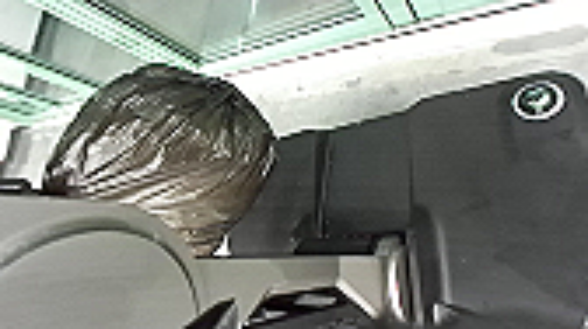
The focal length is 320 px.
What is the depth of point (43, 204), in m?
0.15
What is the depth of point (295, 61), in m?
1.10
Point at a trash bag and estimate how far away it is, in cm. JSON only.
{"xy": [166, 148], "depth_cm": 34.0}
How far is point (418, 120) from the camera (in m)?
0.49
